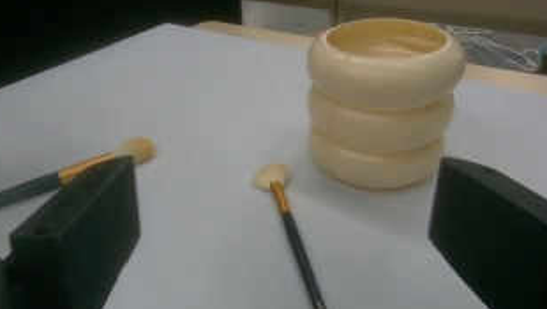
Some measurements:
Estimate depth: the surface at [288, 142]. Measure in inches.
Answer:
13.7 inches
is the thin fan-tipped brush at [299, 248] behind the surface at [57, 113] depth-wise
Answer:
No
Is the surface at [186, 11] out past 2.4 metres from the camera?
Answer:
No
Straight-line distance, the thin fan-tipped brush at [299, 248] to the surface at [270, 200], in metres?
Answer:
0.054 metres
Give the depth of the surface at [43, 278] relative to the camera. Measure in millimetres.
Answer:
61 millimetres
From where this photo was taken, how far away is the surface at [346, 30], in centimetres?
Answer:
29.7 centimetres
